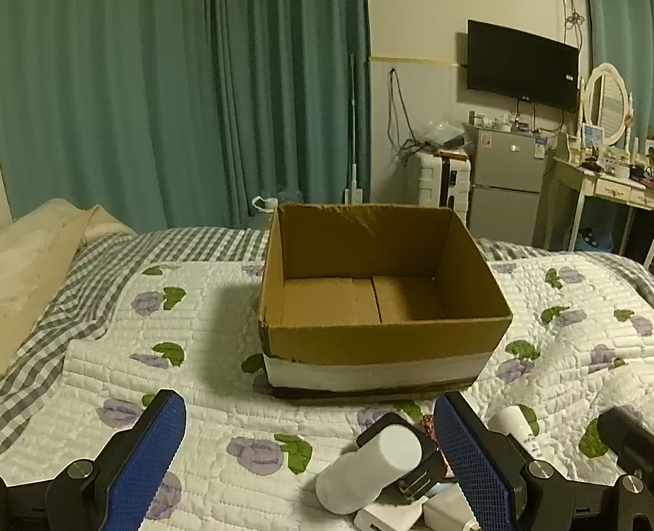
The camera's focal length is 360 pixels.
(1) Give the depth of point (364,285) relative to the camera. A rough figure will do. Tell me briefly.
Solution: The depth is 47 centimeters.
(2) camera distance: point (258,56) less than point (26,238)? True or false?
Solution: False
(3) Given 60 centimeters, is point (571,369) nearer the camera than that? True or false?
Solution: True
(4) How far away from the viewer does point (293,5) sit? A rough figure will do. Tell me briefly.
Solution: Approximately 181 centimeters.
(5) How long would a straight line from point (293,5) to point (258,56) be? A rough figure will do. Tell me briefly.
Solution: Around 41 centimeters.
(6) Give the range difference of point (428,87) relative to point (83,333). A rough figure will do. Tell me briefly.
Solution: My estimate is 152 centimeters.
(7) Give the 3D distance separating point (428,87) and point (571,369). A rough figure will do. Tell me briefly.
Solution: 197 centimeters
